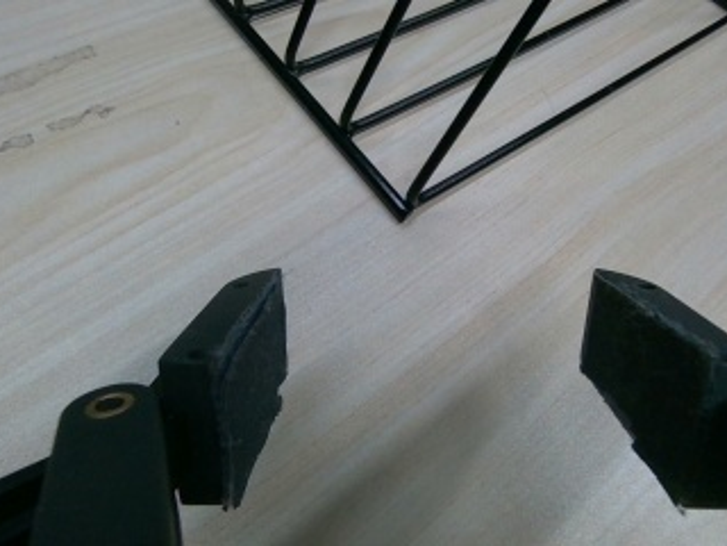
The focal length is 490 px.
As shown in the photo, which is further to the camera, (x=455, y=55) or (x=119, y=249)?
(x=455, y=55)

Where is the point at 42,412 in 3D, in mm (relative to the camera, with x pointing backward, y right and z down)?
(-118, -74, 32)

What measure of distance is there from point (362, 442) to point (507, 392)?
40mm

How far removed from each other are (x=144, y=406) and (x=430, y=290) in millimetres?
87

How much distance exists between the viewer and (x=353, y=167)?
0.154 m

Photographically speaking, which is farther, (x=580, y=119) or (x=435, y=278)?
(x=580, y=119)

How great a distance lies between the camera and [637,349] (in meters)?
0.081

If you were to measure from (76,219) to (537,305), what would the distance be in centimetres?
13.1

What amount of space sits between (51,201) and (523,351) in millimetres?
137

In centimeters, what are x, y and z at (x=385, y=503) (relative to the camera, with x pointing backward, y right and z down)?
(-11.4, 0.5, 5.3)

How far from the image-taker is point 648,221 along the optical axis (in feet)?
0.504

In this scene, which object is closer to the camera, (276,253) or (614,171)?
(276,253)

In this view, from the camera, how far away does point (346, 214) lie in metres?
0.146

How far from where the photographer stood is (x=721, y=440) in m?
0.066

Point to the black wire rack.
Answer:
(475,101)

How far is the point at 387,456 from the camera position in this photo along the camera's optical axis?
0.118m

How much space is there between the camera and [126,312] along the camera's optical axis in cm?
12.9

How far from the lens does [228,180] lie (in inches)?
5.85
